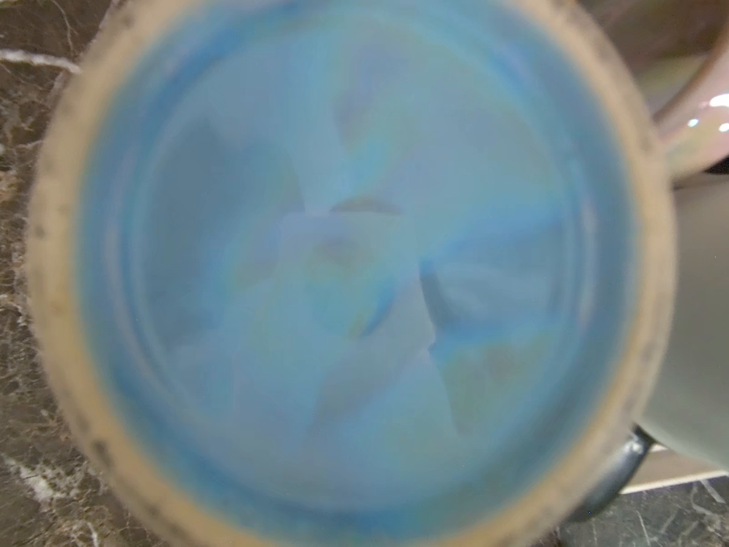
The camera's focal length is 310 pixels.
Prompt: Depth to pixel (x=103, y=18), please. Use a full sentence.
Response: The camera sees pixel (x=103, y=18) at a depth of 0.146m.

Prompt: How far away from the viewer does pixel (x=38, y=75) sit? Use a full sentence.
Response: The depth of pixel (x=38, y=75) is 0.142m.

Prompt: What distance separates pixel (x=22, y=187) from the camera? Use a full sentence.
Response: Relative to the camera, pixel (x=22, y=187) sits at a depth of 0.140m.

